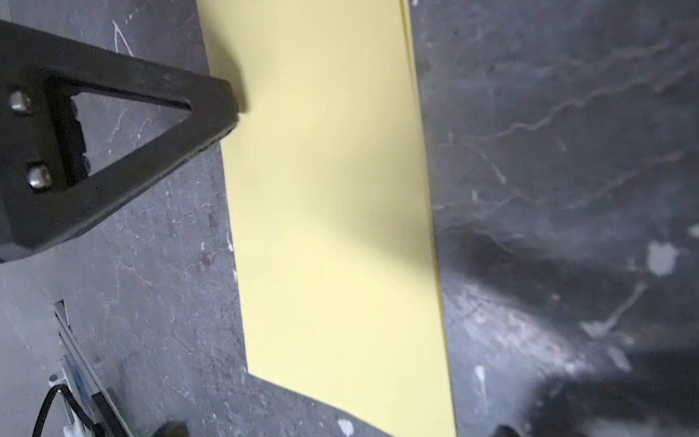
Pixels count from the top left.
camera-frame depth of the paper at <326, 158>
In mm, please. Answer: Approx. 132 mm
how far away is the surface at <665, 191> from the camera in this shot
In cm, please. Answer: Approx. 7.3 cm
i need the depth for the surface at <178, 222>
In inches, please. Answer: Approx. 8.9 in
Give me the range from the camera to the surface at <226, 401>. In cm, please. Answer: Approx. 22.8 cm
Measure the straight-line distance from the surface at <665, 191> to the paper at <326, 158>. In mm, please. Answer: Approx. 84 mm
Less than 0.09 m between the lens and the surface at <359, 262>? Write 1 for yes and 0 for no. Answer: 0
